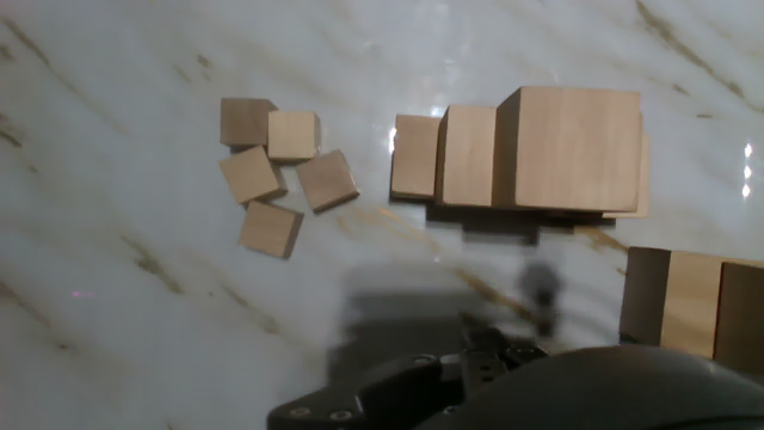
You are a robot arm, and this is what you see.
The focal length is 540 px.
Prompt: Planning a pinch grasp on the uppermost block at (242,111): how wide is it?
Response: 1.1 inches

